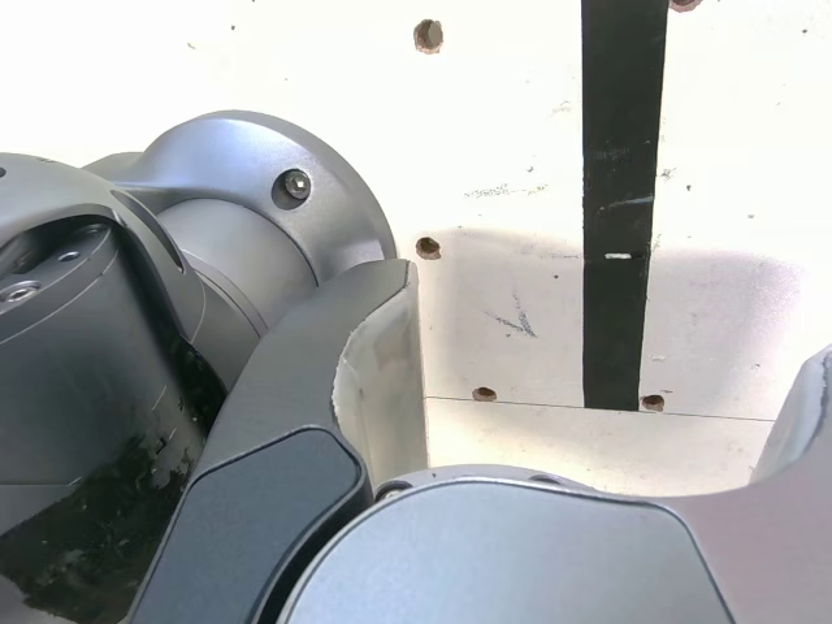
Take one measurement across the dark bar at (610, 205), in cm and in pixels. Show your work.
Actual size: about 2.0 cm
Edges: (583, 205), (653, 205)
Apparent size = 653 - 583 = 70 px
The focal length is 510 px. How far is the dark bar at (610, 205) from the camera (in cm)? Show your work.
Distance = focal length * actual size / apparent size = 510 * 2.0 / 70 = 14.6 cm
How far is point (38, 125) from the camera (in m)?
0.195
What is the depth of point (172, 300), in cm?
11.1
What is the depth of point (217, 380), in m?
0.126
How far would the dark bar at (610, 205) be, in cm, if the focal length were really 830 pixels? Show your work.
Distance = focal length * actual size / apparent size = 830 * 2.0 / 70 = 23.7 cm
